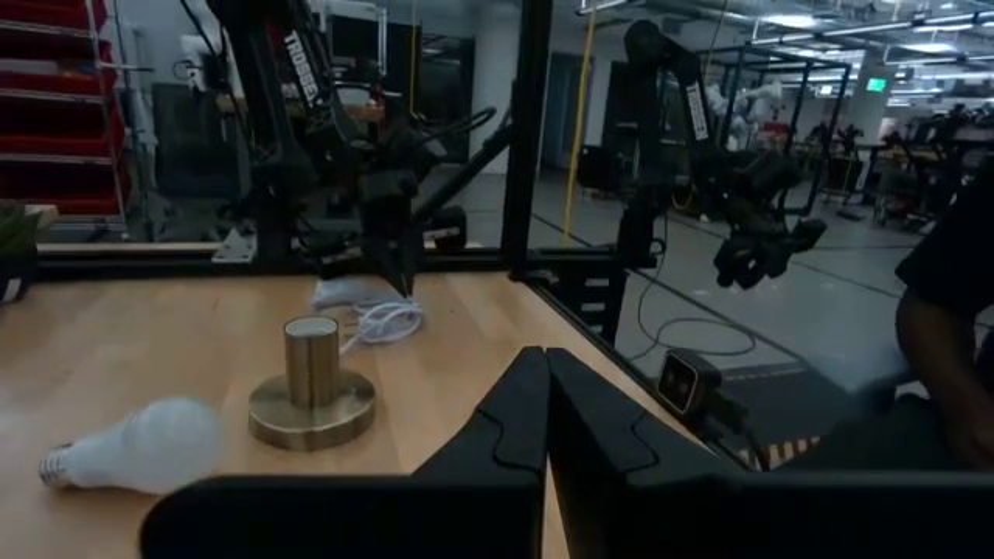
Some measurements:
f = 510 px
- camera depth of the lightbulb near (157, 451): 29.4 cm
- depth to the disc near (291, 427): 35.9 cm
- width of the lightbulb near (157, 451): 4.7 cm
